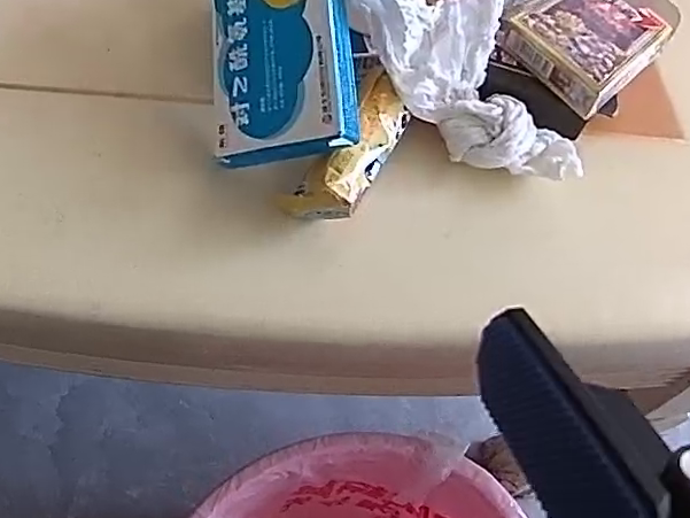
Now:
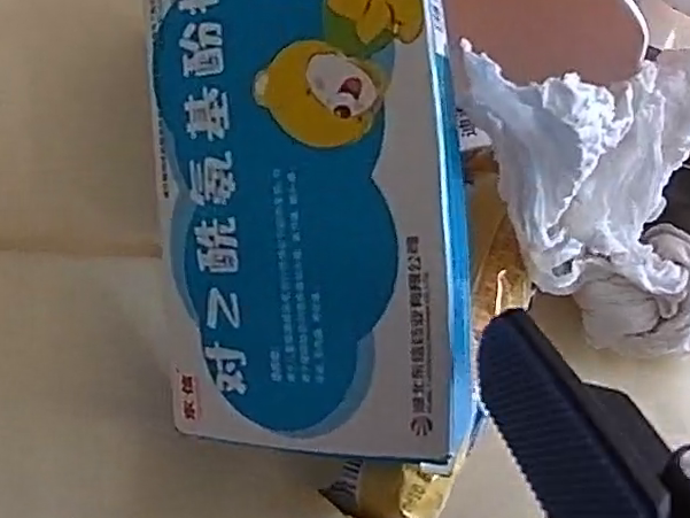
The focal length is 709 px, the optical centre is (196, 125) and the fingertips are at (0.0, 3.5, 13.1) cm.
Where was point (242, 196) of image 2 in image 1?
[250, 34]
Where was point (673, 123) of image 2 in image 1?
[474, 21]
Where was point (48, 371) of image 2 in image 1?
[153, 150]
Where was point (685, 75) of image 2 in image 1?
out of view
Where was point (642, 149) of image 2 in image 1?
[452, 30]
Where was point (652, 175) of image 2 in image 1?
[460, 44]
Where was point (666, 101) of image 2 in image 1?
[463, 6]
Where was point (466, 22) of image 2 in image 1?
out of view
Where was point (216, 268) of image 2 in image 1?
[237, 67]
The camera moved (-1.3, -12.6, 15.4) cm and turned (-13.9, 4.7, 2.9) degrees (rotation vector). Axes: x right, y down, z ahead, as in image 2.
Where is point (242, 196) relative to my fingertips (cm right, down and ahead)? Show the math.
Same point in image 1: (250, 34)
Lens distortion: small
With the camera's turn undone = (250, 34) rotated by (13.9, -4.7, -2.9) degrees = (184, -151)
Shift in y = -151 - 196 = -347 px
Pixels from centre = -151 - 125 = -276 px
Depth = (focal length × move down - pixels from centre × move ahead) / shift = (709 × (-12.6) - (-276) × 15.4) / (-347) = (-8933.4 - (-4250.4)) / (-347) = -4683 / (-347) = 13.5 cm
Right of the camera = (x - centre x) × depth / focal length = (242 - 196) × 13.5 / 709 = 0.9 cm
Down from the camera = (y - centre y) × depth / focal length = (196 - 125) × 13.5 / 709 = 1.4 cm
Offset = (right, down, depth) - fingertips = (0.9, 1.4, 13.5) - (0.0, 3.5, 13.1) = (0.9, -2.1, 0.4) cm
Is that point where the fingertips would close? no
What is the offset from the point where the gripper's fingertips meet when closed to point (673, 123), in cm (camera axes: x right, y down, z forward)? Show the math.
Same point in image 1: (474, 21)
Lens distortion: large, but it has little effect on this depth
With the camera's turn undone = (474, 21) rotated by (13.9, -4.7, -2.9) degrees = (415, -173)
Shift in y = -173 - 123 = -296 px
Pixels from centre = -173 - 125 = -298 px
Depth = (focal length × move down - pixels from centre × move ahead) / shift = (709 × (-12.6) - (-298) × 15.4) / (-296) = (-8933.4 - (-4589.2)) / (-296) = -4344.2 / (-296) = 14.7 cm
Right of the camera ≈ 11.9 cm
Down from the camera ≈ 0.0 cm
Offset = (right, down, depth) - fingertips = (11.9, 0.0, 14.7) - (0.0, 3.5, 13.1) = (11.9, -3.5, 1.6) cm
Is that point where the fingertips would close? no
